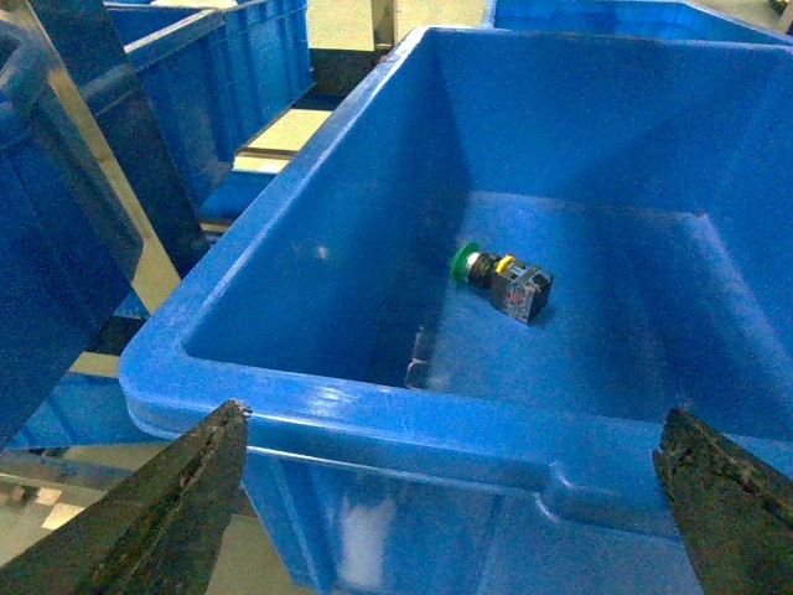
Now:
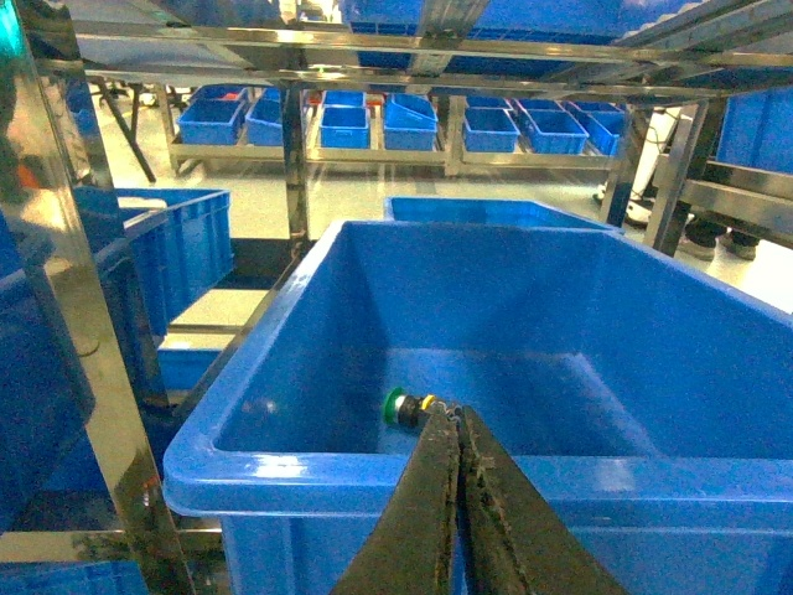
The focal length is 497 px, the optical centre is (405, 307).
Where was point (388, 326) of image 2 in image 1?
[473, 165]
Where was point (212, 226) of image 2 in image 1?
[286, 32]
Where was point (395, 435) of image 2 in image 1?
[463, 298]
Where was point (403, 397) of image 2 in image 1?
[477, 254]
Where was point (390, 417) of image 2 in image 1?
[461, 275]
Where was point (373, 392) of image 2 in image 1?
[447, 243]
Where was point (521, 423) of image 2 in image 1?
[613, 295]
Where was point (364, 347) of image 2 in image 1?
[444, 188]
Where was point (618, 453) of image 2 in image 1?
[729, 344]
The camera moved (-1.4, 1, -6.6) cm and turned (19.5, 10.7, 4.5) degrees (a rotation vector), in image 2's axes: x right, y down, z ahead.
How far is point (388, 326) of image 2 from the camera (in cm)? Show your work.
In image 1: (473, 165)
Lens distortion: small
Corrected for the turn = (473, 165) rotated by (-19.5, -10.7, -4.5) degrees = (374, 337)
Disparity in x = 374 − 388 = -14 px
Pixels from centre = 374 − 405 = -31 px
Depth = (focal length × move right − pixels from centre × move ahead) / disparity = (497 × (-1.4) − (-31) × (-6.6)) / (-14) = (-695.8 − 204.6) / (-14) = -900.4 / (-14) = 64.3 cm
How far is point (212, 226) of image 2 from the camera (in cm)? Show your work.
In image 1: (286, 32)
Lens distortion: small
Corrected for the turn = (286, 32) rotated by (-19.5, -10.7, -4.5) degrees = (188, 227)
Disparity in x = 188 − 212 = -24 px
Pixels from centre = 188 − 405 = -217 px
Depth = (focal length × move right − pixels from centre × move ahead) / disparity = (497 × (-1.4) − (-217) × (-6.6)) / (-24) = (-695.8 − 1432.2) / (-24) = -2128 / (-24) = 88.7 cm
